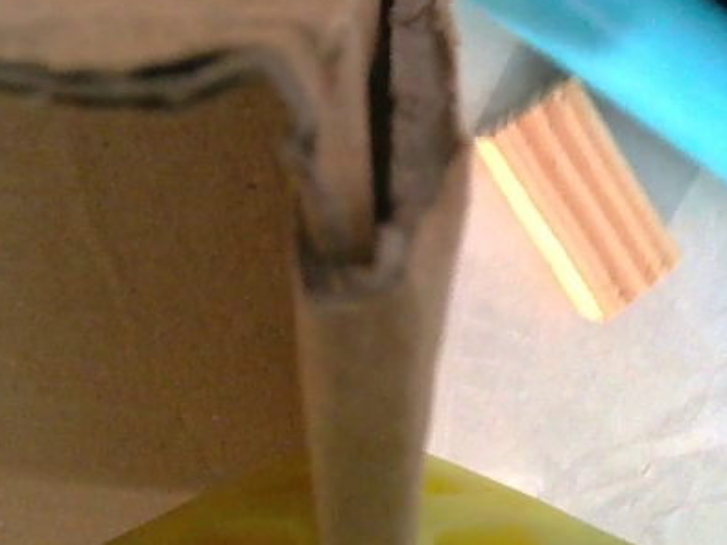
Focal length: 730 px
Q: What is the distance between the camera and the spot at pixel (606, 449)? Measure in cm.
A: 22.0
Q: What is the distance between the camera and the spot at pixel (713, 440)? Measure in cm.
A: 22.9
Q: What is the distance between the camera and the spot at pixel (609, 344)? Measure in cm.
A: 21.5
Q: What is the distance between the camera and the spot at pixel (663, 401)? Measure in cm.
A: 22.2
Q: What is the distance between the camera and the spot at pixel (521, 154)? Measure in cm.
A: 18.4
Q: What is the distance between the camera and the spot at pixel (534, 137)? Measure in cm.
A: 18.3
